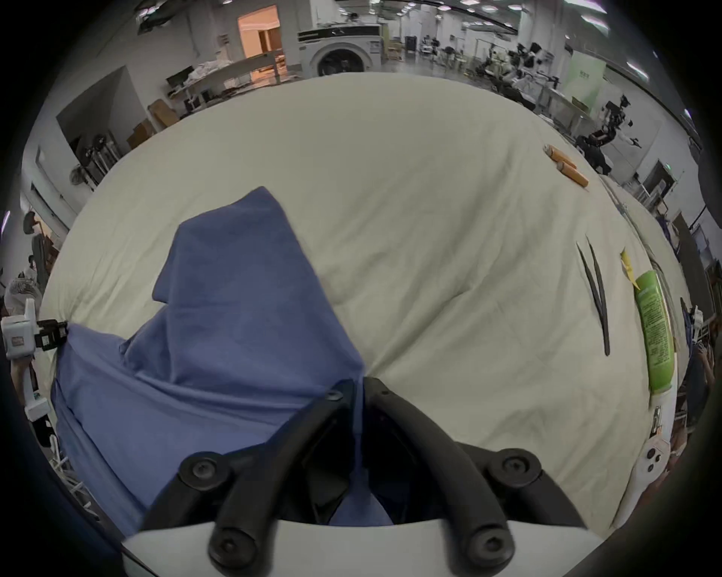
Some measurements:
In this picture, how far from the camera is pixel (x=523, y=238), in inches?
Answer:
5.8
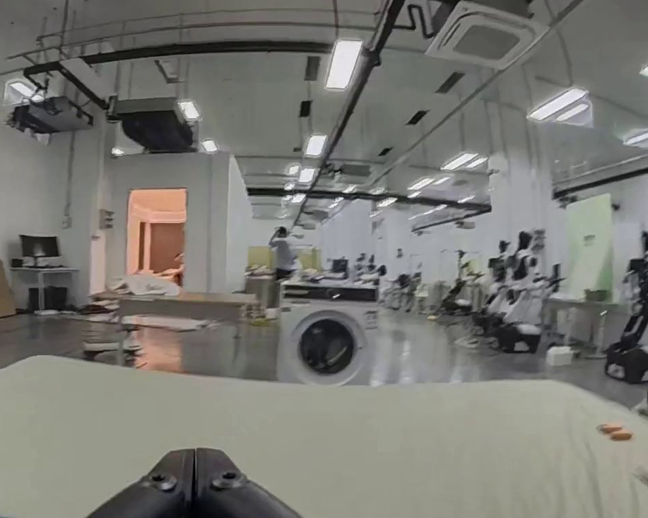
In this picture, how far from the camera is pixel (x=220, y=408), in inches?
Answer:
35.8
